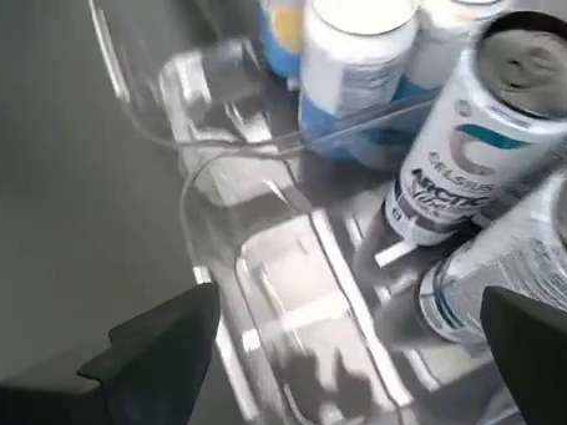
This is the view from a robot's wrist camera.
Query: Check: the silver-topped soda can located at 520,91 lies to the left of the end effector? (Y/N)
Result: N
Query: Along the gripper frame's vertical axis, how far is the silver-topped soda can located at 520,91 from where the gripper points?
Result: 5.0 cm up
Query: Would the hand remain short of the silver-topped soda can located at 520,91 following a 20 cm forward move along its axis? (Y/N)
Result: N
